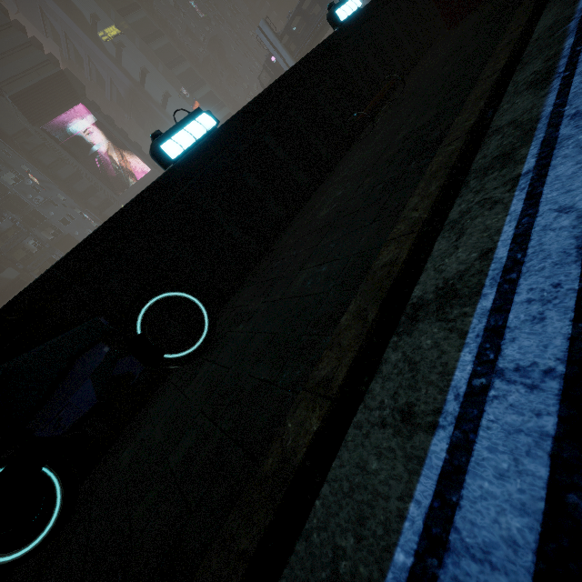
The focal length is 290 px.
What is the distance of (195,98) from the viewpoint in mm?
65375

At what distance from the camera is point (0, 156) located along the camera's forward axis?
44.5 m

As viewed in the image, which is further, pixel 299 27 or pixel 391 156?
pixel 299 27

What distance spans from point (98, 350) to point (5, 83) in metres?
63.6

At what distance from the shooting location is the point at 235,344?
3025 millimetres

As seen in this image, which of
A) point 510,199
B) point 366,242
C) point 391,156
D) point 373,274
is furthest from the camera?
point 391,156

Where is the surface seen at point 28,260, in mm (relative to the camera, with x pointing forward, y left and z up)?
(44938, 40514, 4704)

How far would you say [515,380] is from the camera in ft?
3.05

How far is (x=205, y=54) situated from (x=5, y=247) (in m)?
64.8

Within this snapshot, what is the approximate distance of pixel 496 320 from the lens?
3.67 ft

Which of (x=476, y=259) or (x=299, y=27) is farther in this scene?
(x=299, y=27)

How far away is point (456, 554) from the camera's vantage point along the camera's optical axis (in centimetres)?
75

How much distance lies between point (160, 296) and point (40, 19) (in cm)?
10746

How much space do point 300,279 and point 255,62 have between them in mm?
90567

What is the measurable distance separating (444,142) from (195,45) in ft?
314

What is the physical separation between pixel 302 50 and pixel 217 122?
162 ft

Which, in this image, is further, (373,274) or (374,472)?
(373,274)

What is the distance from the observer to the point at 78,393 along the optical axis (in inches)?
118

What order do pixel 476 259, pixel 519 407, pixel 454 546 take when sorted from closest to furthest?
pixel 454 546
pixel 519 407
pixel 476 259

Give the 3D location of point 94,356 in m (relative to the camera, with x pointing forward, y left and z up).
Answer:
(3.19, 2.16, -0.72)

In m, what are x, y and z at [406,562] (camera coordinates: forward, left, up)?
(0.81, -0.32, -0.76)

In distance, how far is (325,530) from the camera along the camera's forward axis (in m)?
1.05

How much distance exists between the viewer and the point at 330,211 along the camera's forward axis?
13.1 feet
